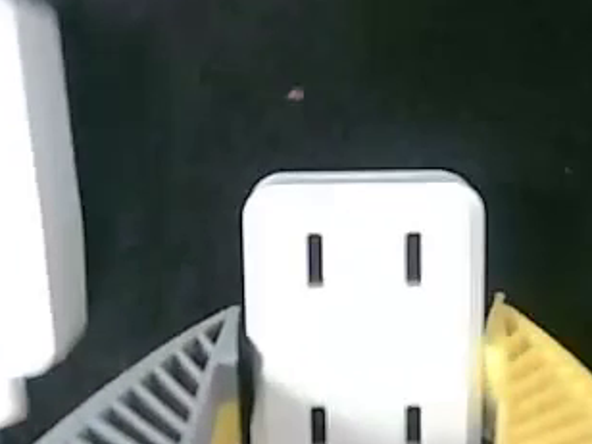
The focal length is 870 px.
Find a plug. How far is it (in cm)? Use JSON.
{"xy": [362, 260], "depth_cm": 11.5}
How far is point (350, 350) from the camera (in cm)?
11.6
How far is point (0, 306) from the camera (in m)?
0.118
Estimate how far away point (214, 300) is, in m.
0.136
